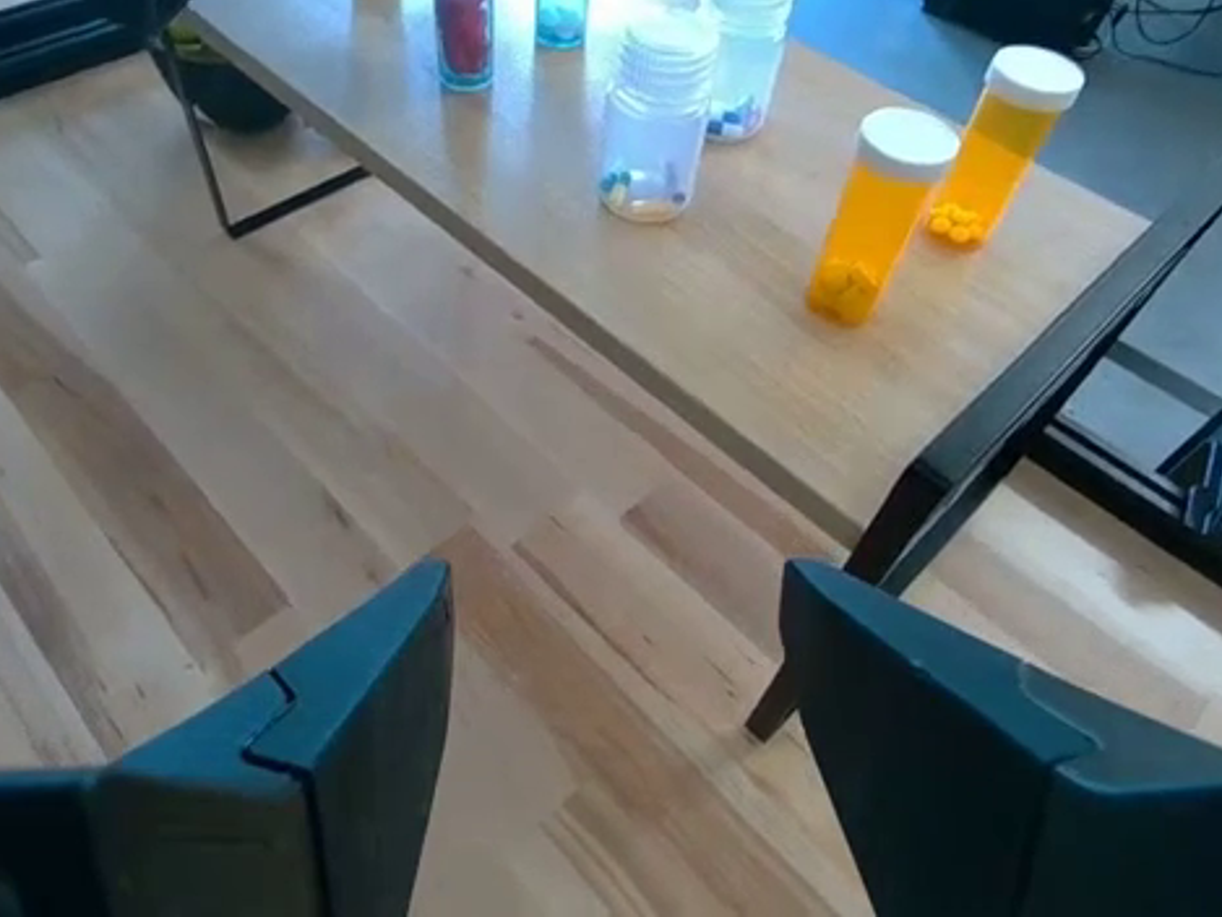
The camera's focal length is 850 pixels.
The amber-yellow bottle at (908, 144) width? I need it in m. Return JSON. Answer: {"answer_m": 0.022}
Estimate the physical length of the amber-yellow bottle at (908, 144) from the picture. I need it in m. Return JSON. Answer: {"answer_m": 0.064}
